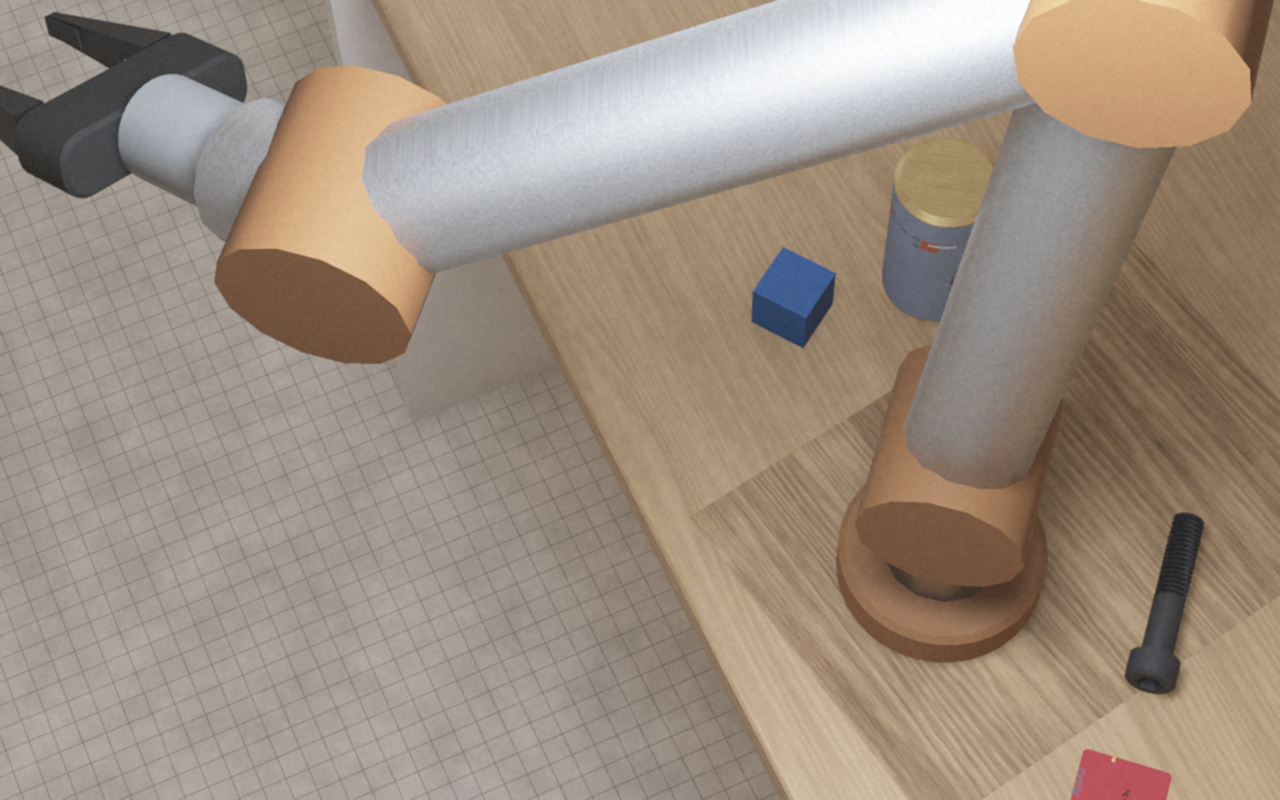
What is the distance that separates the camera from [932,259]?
1619 millimetres

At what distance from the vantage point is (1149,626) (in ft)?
5.12

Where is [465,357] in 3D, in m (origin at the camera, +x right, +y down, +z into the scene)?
(-0.169, -0.041, 2.512)

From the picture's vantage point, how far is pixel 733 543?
5.294 feet

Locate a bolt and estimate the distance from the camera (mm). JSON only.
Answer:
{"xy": [1166, 610], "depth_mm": 1560}

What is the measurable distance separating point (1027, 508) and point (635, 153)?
413 millimetres

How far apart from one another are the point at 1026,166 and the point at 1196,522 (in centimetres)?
49.5

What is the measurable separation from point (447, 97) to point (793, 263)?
0.28 m

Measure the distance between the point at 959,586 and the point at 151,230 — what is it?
1.38 meters

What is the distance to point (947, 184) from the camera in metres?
1.59

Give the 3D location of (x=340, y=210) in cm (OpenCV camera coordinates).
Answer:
(-13.6, -8.6, 117.5)

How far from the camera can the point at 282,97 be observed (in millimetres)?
2768

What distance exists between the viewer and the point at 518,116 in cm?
115.3

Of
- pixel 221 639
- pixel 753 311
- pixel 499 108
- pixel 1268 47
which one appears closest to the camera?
pixel 499 108

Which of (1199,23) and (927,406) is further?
(927,406)

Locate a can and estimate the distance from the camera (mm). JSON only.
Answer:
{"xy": [932, 222], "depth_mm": 1585}

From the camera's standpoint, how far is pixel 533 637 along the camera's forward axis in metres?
2.46

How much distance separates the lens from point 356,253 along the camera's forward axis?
1170 millimetres

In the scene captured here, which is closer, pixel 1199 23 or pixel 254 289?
pixel 1199 23
